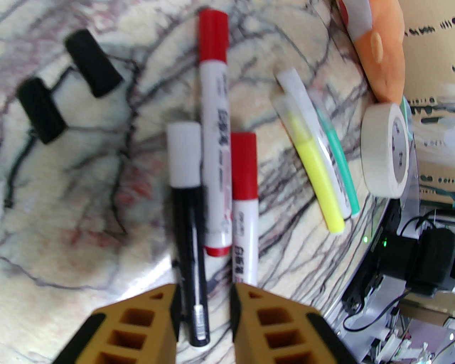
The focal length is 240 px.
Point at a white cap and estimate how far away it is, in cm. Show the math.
Pixel: (183, 159)
Opposite edges: (183, 121), (186, 188)
Span in the image = √((186 - 183)² + (188 - 121)²) = 67 px
Physical span ≈ 3.2 cm
Depth = focal length × physical span / span in the image = 240 × 3.2 / 67 = 11.5 cm
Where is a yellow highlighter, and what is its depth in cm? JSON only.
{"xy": [320, 171], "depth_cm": 16.3}
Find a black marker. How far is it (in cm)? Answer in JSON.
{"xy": [188, 220], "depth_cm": 11.5}
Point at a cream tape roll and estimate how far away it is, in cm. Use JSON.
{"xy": [384, 149], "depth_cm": 19.0}
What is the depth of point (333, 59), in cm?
19.3
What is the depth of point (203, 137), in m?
0.119
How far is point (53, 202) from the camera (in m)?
0.097
